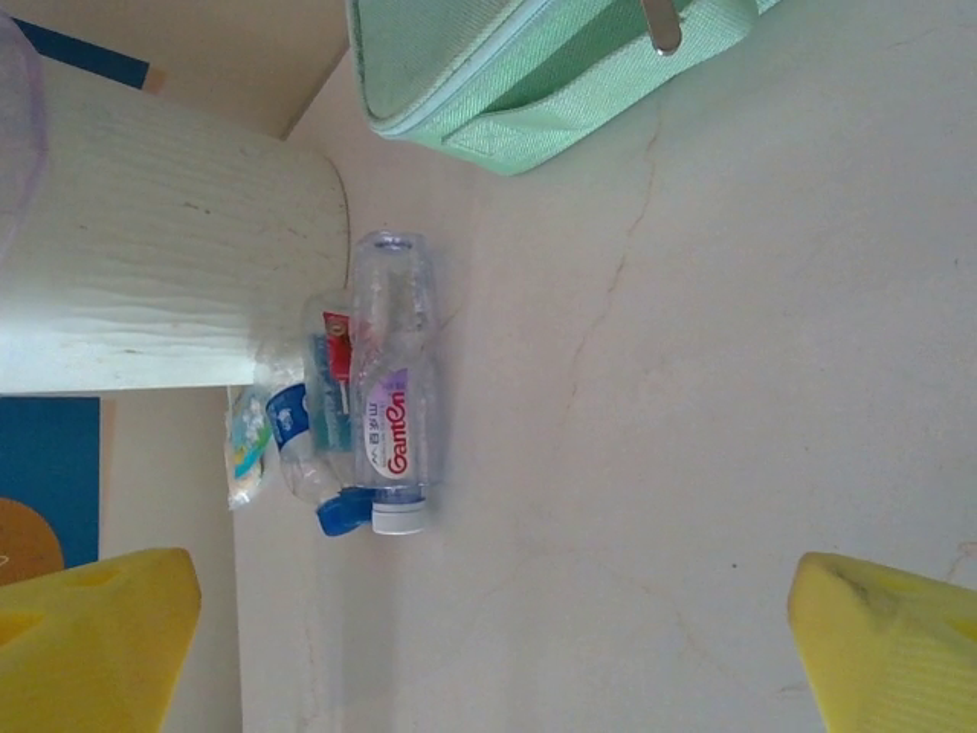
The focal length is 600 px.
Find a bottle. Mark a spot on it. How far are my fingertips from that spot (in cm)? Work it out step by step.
Where the fingertips would meet: at (494, 581), depth ≈ 9.4 cm
Bottle: at (399, 435), depth ≈ 34.9 cm
Ahead = object depth − fingertip depth = 34.9 − 9.4 = 25.5 cm
Right of the fingertips ≈ -5.2 cm
Down from the fingertips ≈ 0.7 cm
Total distance = √(ahead² + right² + down²) = √(25.5² + (-5.2)² + 0.7²) = 26.0 cm
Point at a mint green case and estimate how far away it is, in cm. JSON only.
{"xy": [493, 83], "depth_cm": 24.5}
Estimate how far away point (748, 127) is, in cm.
23.7
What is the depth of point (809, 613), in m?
0.090
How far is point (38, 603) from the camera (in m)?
0.072
